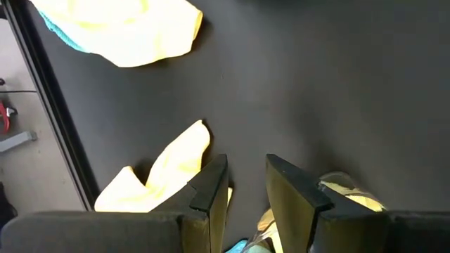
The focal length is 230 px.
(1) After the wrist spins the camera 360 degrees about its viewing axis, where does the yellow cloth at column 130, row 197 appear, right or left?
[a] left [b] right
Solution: a
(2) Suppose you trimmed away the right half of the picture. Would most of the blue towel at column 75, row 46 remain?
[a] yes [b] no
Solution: a
